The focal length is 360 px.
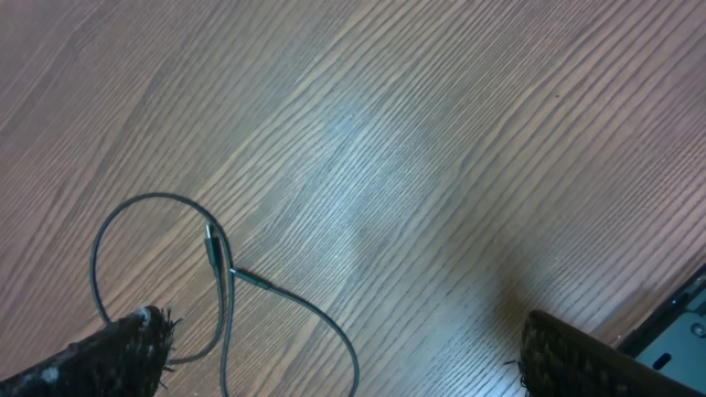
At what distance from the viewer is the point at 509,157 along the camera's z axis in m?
0.318

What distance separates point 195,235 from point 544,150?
0.336 m

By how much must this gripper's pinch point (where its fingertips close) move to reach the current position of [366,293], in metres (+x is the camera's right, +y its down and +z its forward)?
(0.016, 0.055, 0.236)

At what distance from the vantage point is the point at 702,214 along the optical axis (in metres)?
0.298

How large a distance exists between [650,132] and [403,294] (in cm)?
25.6

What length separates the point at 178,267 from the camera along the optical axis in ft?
1.160

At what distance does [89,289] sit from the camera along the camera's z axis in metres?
0.365

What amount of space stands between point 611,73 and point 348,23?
23.9cm

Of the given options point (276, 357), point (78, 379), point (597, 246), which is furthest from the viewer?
point (276, 357)

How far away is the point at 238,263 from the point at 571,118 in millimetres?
333

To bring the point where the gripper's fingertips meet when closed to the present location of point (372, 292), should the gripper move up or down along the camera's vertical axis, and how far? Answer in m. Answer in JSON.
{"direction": "down", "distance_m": 0.054}

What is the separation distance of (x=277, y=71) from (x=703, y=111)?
0.375m

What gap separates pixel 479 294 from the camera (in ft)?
1.044

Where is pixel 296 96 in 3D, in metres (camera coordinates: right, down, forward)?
(-0.051, -0.097, 0.343)

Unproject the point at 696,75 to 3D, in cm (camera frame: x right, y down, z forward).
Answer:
(29.4, -10.3, 30.1)

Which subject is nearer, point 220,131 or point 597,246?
point 597,246

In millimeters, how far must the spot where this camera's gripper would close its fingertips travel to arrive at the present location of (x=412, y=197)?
242

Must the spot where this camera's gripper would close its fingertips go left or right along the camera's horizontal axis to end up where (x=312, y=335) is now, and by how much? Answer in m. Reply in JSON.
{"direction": "left", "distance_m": 0.034}

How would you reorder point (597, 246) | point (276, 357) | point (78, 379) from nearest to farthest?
point (78, 379)
point (597, 246)
point (276, 357)

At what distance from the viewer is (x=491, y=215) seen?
31.9cm

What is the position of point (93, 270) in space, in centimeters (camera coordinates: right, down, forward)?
(-26.2, 7.6, 36.2)

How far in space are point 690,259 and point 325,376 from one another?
1.086ft

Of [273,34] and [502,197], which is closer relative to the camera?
[502,197]

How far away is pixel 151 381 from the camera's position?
8.5 cm

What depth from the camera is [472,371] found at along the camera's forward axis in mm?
317

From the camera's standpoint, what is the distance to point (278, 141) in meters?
0.344
